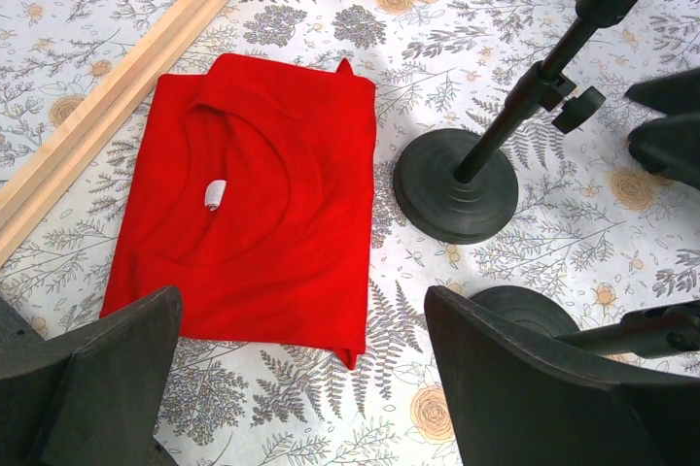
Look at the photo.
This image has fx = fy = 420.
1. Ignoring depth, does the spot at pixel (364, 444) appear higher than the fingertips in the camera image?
no
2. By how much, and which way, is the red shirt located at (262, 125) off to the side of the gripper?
left by 0.040 meters
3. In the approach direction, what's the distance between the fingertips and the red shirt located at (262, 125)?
0.219 meters
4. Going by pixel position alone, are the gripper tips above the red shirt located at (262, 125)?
no
